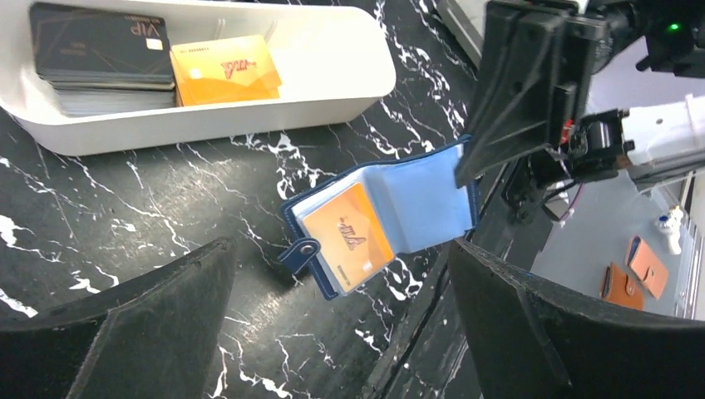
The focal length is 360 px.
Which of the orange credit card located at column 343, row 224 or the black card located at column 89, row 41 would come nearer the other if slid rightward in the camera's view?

The black card

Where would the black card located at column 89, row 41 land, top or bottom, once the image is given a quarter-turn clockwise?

Top

